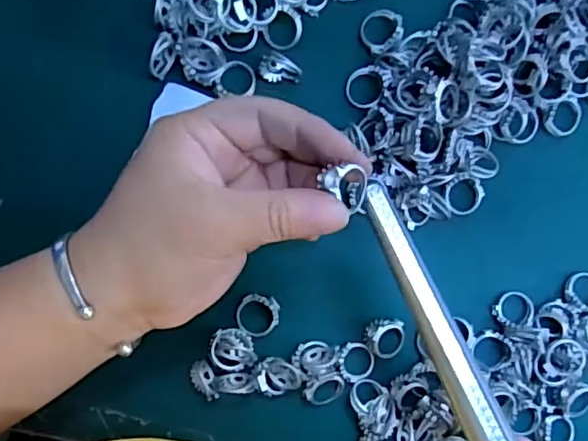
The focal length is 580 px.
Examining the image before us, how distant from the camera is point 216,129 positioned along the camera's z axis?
24.2 centimetres

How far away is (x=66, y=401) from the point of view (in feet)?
0.988

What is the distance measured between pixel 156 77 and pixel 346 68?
0.329 feet

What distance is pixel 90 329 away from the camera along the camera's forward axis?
0.234 m

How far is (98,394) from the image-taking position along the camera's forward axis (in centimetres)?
30.3

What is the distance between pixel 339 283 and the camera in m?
0.316

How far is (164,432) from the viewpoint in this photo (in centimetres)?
30.5

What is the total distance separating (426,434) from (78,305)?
0.195 m

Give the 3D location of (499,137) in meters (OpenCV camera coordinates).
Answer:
(0.114, -0.044, 0.329)

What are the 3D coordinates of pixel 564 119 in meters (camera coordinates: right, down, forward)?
(0.154, -0.055, 0.337)

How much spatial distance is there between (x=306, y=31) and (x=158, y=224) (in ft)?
0.513

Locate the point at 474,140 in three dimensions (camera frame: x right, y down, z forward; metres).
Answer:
(0.099, -0.041, 0.325)

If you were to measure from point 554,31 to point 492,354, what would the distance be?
175mm

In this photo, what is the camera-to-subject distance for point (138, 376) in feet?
1.008

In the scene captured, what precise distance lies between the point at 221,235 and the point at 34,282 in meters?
0.078

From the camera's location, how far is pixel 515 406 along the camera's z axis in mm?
307

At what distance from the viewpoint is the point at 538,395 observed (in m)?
0.313
